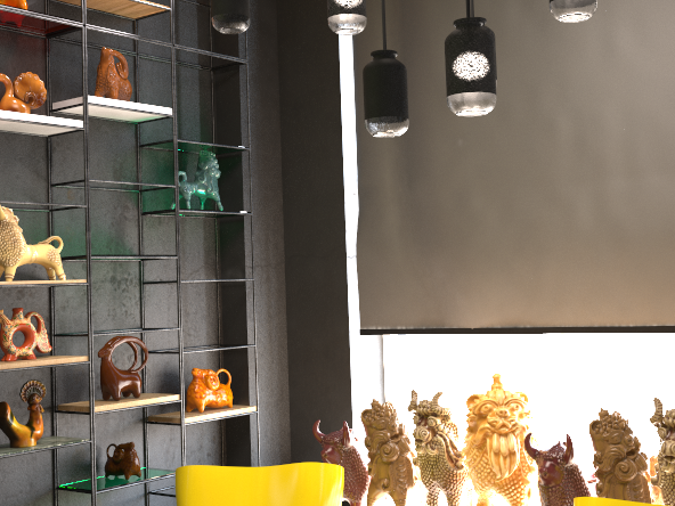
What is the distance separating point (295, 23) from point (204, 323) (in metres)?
1.68

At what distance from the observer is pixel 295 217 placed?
548 centimetres

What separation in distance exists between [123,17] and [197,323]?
1.57 metres

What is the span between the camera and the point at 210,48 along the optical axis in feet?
17.8

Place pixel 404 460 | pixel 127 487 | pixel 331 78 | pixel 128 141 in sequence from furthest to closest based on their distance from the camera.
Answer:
pixel 331 78
pixel 128 141
pixel 127 487
pixel 404 460

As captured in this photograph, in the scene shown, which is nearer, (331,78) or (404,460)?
(404,460)

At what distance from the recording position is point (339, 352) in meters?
5.28

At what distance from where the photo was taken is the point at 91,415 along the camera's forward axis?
175 inches

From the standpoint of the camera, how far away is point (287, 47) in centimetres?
553

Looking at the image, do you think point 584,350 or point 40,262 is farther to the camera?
point 584,350

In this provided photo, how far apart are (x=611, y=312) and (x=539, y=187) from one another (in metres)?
0.66

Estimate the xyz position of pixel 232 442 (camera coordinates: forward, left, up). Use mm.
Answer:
(5366, 545, -990)

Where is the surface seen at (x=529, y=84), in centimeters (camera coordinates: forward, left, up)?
(456, -88, 77)

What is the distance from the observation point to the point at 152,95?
5.13 meters

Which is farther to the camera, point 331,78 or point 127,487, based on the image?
point 331,78

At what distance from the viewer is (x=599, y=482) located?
3.64 metres

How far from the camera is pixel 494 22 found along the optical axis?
15.3ft

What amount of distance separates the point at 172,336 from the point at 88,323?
75 cm

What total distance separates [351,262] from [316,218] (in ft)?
1.05

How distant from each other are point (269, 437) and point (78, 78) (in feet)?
6.75

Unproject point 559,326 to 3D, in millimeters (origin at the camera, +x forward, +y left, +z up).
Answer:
(4465, -994, -330)

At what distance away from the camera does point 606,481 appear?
3.61 meters

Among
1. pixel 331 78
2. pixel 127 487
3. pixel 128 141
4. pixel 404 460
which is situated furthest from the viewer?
pixel 331 78
